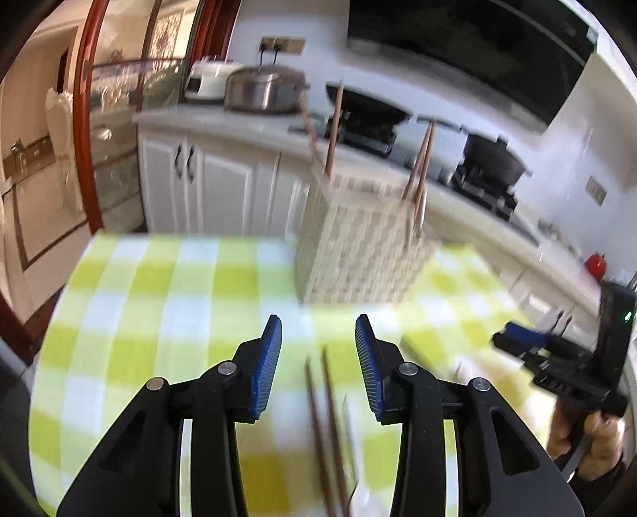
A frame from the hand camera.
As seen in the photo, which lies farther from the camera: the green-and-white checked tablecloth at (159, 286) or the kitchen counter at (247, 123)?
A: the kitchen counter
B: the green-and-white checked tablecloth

A

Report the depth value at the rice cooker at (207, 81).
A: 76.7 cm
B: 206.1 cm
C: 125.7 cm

A

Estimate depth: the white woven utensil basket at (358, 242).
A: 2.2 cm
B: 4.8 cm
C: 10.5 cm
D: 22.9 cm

D

